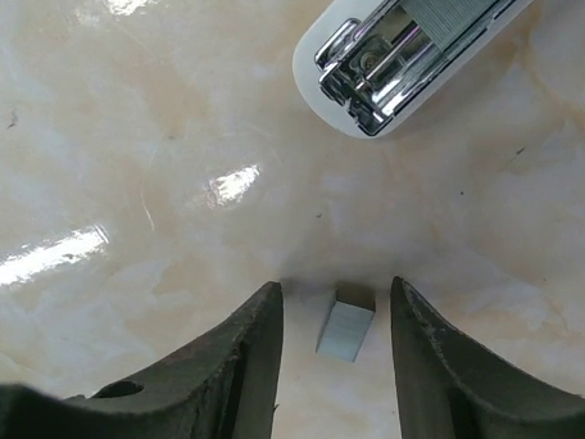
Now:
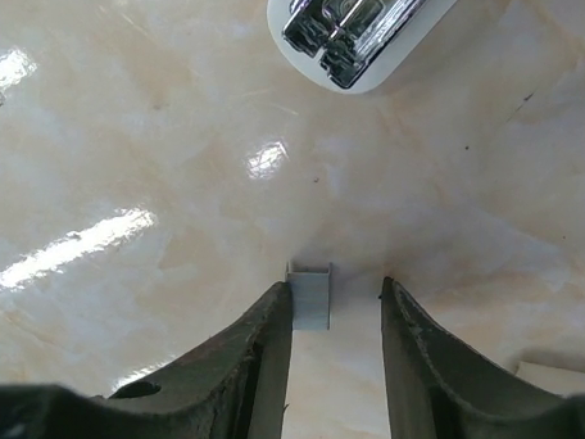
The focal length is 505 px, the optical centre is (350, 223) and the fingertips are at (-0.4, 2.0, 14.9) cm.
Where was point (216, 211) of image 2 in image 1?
[218, 240]
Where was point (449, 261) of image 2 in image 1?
[438, 298]
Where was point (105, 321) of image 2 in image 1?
[90, 345]
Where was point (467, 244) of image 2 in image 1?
[456, 282]
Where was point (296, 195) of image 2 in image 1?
[299, 229]
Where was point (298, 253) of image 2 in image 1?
[296, 285]
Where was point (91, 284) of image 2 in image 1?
[80, 307]
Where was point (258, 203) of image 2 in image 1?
[261, 235]
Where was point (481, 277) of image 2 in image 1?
[467, 314]
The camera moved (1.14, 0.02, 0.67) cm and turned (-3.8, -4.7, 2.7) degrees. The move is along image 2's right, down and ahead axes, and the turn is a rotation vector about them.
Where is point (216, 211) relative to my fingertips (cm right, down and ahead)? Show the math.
Match in image 1: (218, 240)
Lens distortion: small
With the camera's turn undone = (218, 240) rotated by (3.8, 4.7, -2.7) degrees = (262, 212)
Disparity in x = 262 - 216 = 46 px
Pixels from centre = 262 - 350 = -88 px
Depth = (focal length × move right - pixels from centre × move ahead) / disparity = (505 × 1.14 - (-88) × 0.67) / 46 = (575.7 - (-58.96)) / 46 = 634.66 / 46 = 13.8 cm
Right of the camera = (x - centre x) × depth / focal length = (216 - 350) × 13.8 / 505 = -3.7 cm
Down from the camera = (y - centre y) × depth / focal length = (211 - 223) × 13.8 / 505 = -0.3 cm
Offset = (right, down, depth) - fingertips = (-3.7, -0.3, 13.8) - (-0.4, 2.0, 14.9) = (-3.3, -2.3, -1.1) cm
Would closing now pinch that exact spot? no
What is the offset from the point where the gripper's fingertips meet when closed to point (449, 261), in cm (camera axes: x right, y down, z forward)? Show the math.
Match in image 1: (438, 298)
Lens distortion: small
With the camera's turn undone = (438, 298) rotated by (3.8, 4.7, -2.7) degrees = (483, 260)
Disparity in x = 483 - 449 = 34 px
Pixels from centre = 483 - 350 = 133 px
Depth = (focal length × move right - pixels from centre × move ahead) / disparity = (505 × 1.14 - 133 × 0.67) / 34 = (575.7 - 89.11) / 34 = 486.59 / 34 = 14.3 cm
Right of the camera = (x - centre x) × depth / focal length = (449 - 350) × 14.3 / 505 = 2.8 cm
Down from the camera = (y - centre y) × depth / focal length = (261 - 223) × 14.3 / 505 = 1.1 cm
Offset = (right, down, depth) - fingertips = (2.8, 1.1, 14.3) - (-0.4, 2.0, 14.9) = (3.2, -0.9, -0.6) cm
Would closing now pinch that exact spot? maybe
